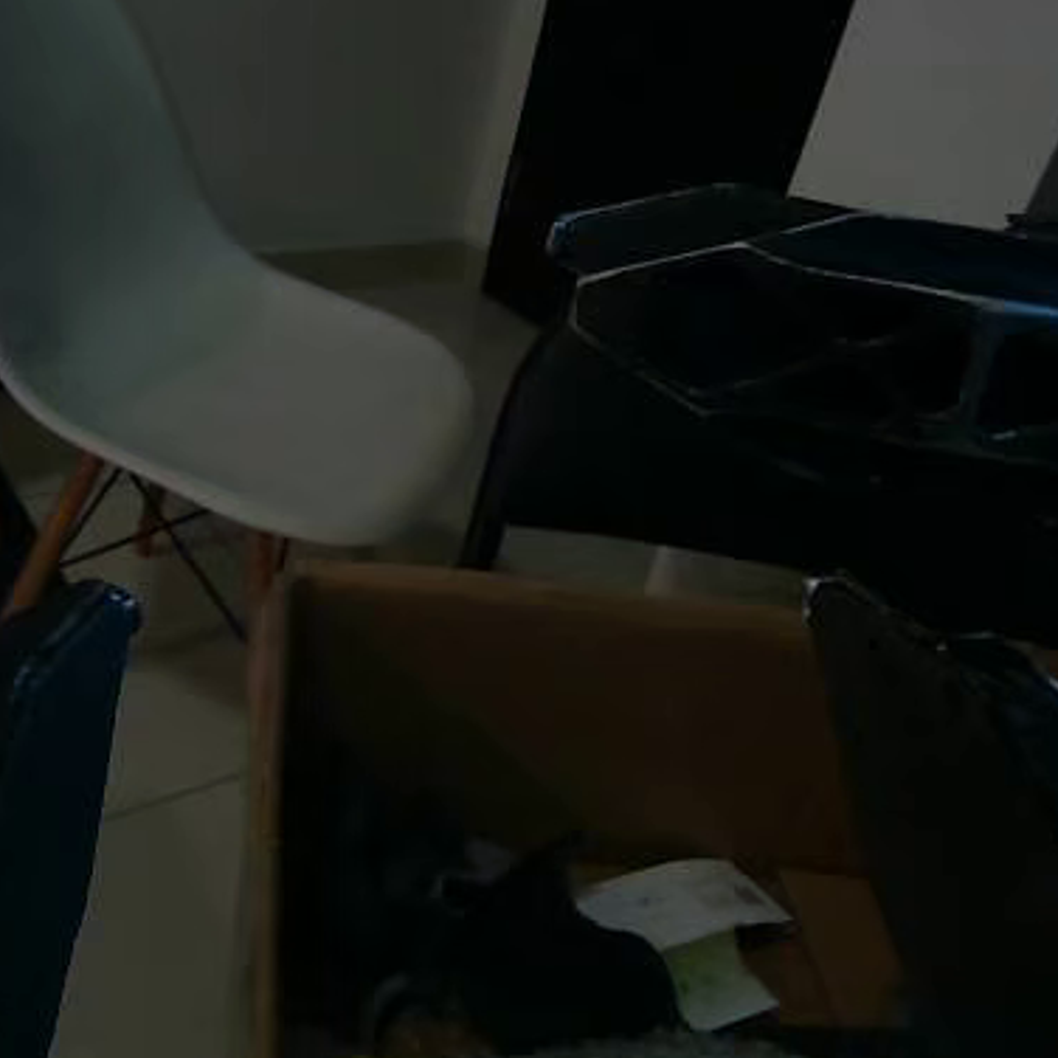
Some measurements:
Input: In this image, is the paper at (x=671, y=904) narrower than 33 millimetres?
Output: No
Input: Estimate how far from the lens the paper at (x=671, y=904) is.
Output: About 611 millimetres
